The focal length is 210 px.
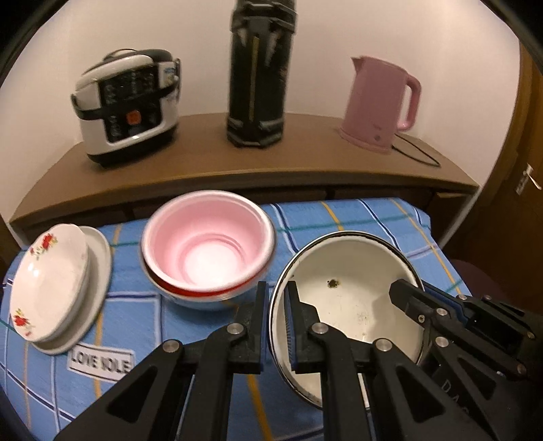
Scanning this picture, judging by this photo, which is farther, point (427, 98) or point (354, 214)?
point (427, 98)

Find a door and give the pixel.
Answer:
(522, 189)

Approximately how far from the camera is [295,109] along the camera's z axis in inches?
23.25

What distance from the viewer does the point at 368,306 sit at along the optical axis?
136 millimetres

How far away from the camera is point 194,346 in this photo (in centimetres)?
7.1

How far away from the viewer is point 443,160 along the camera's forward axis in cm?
55.1

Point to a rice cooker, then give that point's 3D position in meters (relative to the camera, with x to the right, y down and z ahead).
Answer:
[127, 104], at (-0.224, -0.197, 0.215)

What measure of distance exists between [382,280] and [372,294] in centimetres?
1.3

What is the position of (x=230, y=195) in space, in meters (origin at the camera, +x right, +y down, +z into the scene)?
(-0.044, -0.040, 0.211)

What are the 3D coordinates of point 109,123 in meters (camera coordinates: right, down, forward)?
(-0.258, -0.172, 0.218)

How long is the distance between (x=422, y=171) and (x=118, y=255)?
61.2cm

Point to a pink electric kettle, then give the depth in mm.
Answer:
(380,101), 348 mm

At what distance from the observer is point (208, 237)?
0.222 metres

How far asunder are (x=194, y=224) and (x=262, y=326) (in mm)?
162

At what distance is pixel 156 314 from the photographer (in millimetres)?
171

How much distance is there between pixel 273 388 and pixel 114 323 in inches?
6.61

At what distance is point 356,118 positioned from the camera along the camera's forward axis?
15.72 inches

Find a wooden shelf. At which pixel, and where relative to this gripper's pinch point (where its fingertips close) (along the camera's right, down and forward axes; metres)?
(210, 159), offset (-0.100, -0.152, 0.174)

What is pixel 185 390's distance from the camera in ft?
0.190

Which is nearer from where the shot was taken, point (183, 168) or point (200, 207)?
point (200, 207)

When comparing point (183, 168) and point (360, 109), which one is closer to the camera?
point (183, 168)

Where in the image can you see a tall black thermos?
(260, 73)
